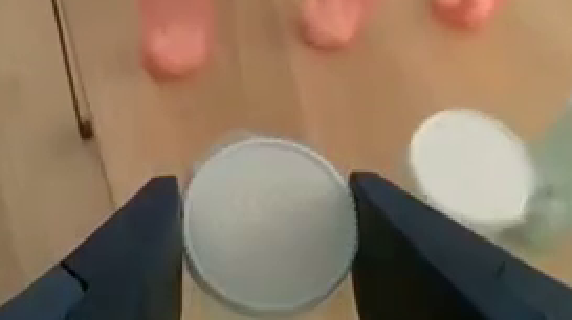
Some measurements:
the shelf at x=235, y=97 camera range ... 21.6 cm
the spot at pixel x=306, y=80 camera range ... 22.3 cm
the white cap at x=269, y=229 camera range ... 9.9 cm
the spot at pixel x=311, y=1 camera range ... 22.0 cm
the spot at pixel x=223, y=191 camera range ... 10.0 cm
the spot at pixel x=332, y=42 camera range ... 22.7 cm
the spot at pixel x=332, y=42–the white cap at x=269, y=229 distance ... 13.8 cm
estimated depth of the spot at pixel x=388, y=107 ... 22.3 cm
